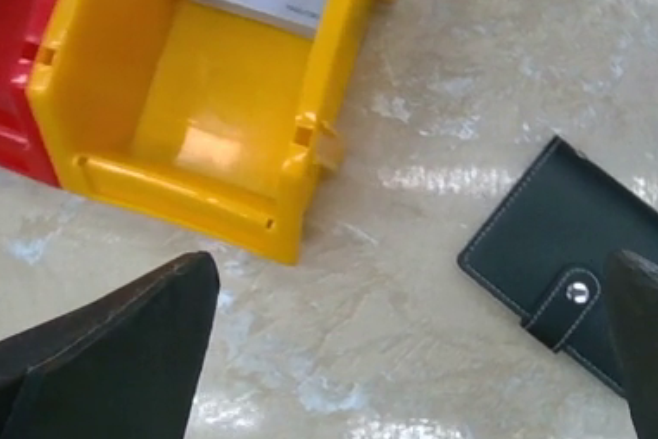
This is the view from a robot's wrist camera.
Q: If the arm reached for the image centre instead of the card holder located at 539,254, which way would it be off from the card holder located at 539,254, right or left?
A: Left
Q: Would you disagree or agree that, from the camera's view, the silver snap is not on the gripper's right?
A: Disagree
